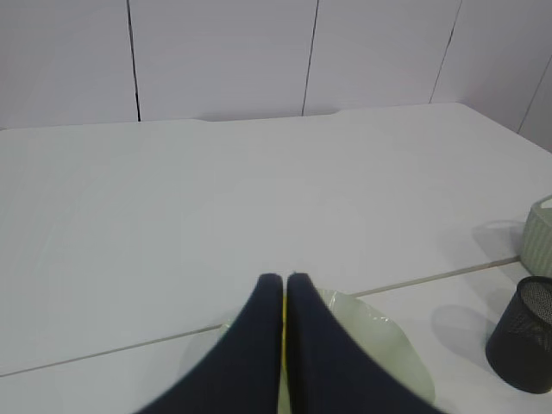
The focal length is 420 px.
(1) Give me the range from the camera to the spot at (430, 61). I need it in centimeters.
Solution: Roughly 114.3 centimetres
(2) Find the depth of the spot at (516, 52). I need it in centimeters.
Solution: Roughly 123.2 centimetres
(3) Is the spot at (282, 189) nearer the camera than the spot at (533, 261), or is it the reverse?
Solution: The spot at (533, 261)
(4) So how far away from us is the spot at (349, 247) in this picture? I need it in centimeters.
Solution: Roughly 66.4 centimetres
